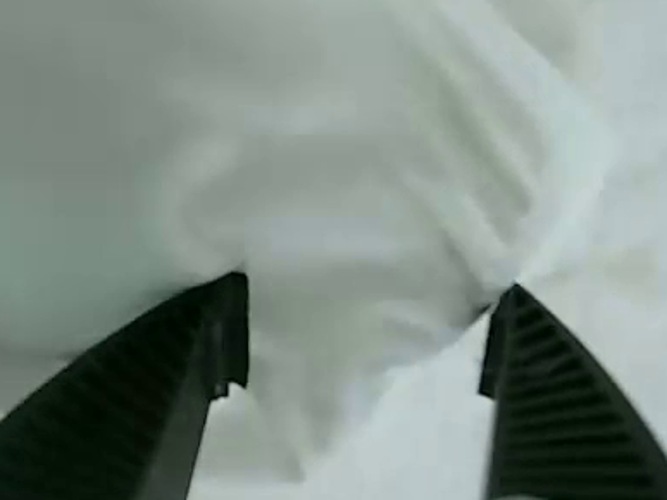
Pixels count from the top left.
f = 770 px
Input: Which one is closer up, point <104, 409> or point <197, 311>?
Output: Point <104, 409>, I think.
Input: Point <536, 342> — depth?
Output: Maybe 4.5 inches.
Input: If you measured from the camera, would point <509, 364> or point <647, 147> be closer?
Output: Closer: point <509, 364>
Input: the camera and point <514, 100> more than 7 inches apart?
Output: No
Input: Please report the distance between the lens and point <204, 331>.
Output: Approximately 4.7 inches.
